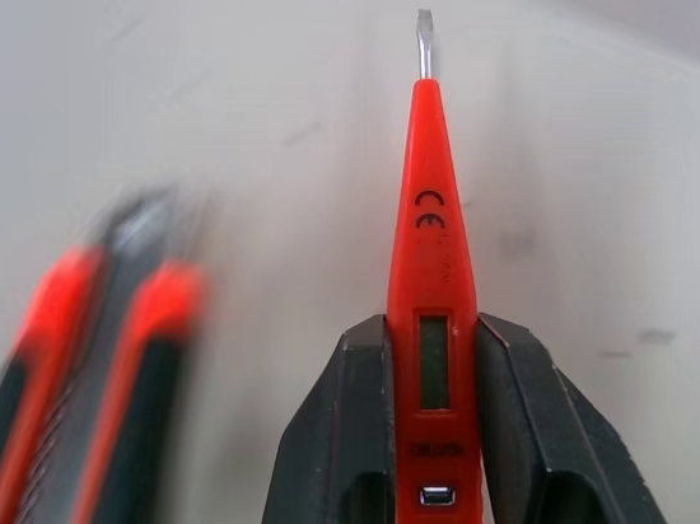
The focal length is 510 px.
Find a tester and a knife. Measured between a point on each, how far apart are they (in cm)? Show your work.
Tester: at (430, 291), depth ≈ 8.8 cm
Knife: at (89, 419), depth ≈ 9.5 cm
Difference across the image ≈ 6.8 cm
Depth difference = 9.5 - 8.8 = 0.7 cm
Distance = √(difference across the image² + depth difference²) = √(6.8² + 0.7²) = 6.8 cm
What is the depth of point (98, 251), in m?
0.107
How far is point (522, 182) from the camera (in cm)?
12.4
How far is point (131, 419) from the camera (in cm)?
9.3
